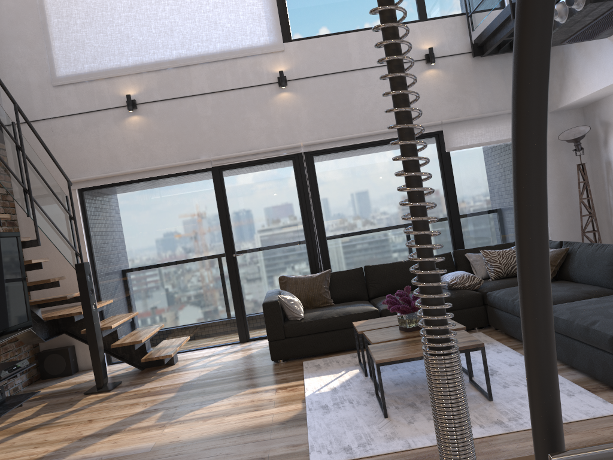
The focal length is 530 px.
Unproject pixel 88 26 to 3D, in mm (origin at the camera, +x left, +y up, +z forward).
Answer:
(2443, 2373, 5958)

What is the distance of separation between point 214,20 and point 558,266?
4438mm

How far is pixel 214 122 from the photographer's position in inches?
237

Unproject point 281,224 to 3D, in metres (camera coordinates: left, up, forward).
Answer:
(0.29, 0.16, 6.14)

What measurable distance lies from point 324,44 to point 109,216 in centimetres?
314

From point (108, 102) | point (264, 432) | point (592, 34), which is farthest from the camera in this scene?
point (108, 102)

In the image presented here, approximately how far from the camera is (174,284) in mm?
6108

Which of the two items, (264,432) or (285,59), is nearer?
(264,432)

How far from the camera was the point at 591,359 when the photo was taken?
3171 mm

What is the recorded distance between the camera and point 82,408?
4.43 m

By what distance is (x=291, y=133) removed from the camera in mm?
6042

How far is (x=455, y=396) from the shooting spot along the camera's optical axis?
345 mm

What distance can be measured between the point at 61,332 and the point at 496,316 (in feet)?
14.2

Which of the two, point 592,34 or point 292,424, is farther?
point 592,34

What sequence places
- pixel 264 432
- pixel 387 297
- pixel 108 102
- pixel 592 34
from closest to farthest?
pixel 264 432, pixel 387 297, pixel 592 34, pixel 108 102

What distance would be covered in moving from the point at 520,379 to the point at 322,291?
2.34 m

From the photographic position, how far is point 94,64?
5.97m

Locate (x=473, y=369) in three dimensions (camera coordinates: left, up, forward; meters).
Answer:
(-1.19, -0.94, 3.79)

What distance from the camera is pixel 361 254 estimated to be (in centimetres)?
617

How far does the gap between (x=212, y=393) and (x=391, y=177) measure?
10.6 feet

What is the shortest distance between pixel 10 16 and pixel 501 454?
6492mm

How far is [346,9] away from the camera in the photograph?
20.0 ft

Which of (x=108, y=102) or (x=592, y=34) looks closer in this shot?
(x=592, y=34)
